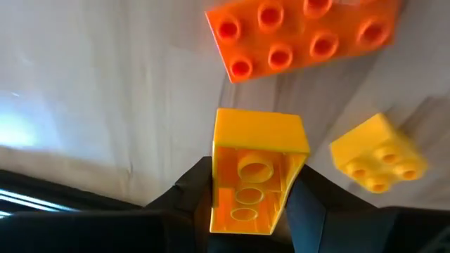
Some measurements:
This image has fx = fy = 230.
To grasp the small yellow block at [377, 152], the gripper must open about 3.4 centimeters.
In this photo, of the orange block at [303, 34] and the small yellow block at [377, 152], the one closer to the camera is the orange block.
